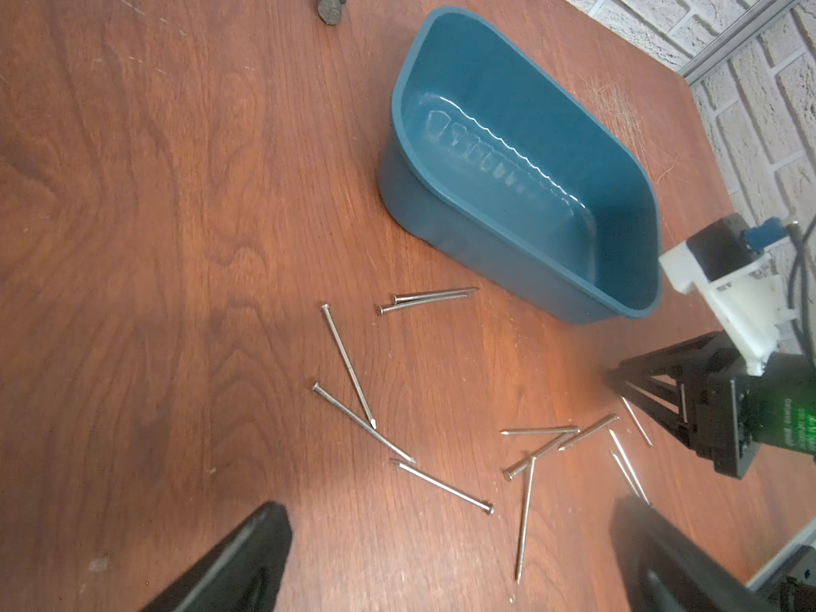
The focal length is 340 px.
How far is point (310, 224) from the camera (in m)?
0.22
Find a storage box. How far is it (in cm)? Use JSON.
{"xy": [450, 222], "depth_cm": 22.0}
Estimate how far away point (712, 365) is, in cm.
23.5
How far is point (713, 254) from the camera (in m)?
0.23
